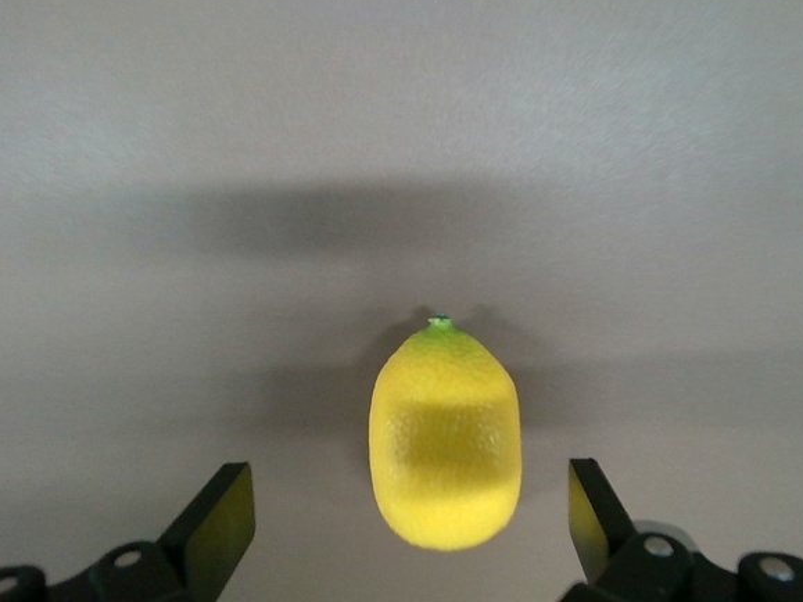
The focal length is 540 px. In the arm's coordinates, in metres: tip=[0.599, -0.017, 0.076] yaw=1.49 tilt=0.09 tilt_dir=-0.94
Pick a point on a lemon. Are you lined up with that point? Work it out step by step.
Lemon: pixel (444, 436)
Going straight down, the gripper lands at: (419, 432)
Gap right in the picture ≈ 0.009 m
Gap up in the picture ≈ -0.001 m
Picture right, in the arm's axes = (cos(yaw), sin(yaw)) = (cos(1.49), sin(1.49)) = (0.081, 0.997)
Picture up, in the arm's axes = (-sin(yaw), cos(yaw)) = (-0.997, 0.081)
Move = gap right * picture right + gap up * picture up = 0.009 * (0.081, 0.997) + (-0.001) * (-0.997, 0.081) = (0.002, 0.009) m
New position = tip + move = (0.599, -0.017) + (0.002, 0.009) = (0.601, -0.008) m
Length of the move = sqrt(0.002^2 + 0.009^2) = 0.009 m
Lined up (within 0.02 m)? 0.009 < 0.02, so yes
